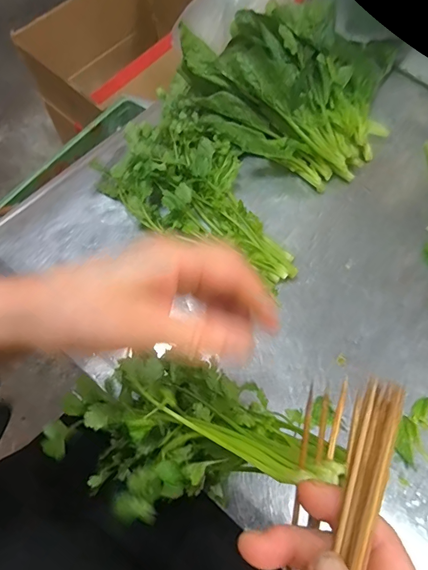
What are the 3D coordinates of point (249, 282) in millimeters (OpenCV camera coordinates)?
(19, -1, 212)

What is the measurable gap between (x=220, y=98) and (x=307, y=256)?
21.9 centimetres

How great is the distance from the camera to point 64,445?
33.0 centimetres

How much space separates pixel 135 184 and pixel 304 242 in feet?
0.668

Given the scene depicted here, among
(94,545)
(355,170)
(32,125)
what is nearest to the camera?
(94,545)

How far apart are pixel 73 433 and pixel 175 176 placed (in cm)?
29.2

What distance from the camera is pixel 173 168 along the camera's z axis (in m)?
0.449

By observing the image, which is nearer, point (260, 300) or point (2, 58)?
point (260, 300)

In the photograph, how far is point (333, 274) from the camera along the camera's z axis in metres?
0.443

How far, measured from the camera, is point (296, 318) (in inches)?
16.53

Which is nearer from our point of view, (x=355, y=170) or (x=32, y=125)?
(x=355, y=170)

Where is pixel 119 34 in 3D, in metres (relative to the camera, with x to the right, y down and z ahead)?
(-0.281, -0.750, 1.175)

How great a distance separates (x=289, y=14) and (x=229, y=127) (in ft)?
0.535

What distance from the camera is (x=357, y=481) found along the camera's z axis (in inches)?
6.48

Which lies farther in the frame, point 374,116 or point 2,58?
point 2,58

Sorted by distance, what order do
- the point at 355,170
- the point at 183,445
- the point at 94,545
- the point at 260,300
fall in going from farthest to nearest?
the point at 355,170
the point at 183,445
the point at 94,545
the point at 260,300

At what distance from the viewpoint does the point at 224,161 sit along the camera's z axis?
1.557 ft

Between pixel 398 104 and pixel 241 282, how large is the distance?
48.8 centimetres

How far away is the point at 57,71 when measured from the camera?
1058mm

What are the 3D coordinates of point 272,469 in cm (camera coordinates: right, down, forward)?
(3.1, 9.7, 20.5)

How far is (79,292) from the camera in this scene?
17.8cm

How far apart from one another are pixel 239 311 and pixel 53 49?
114.2 centimetres

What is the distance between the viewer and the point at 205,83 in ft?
1.604
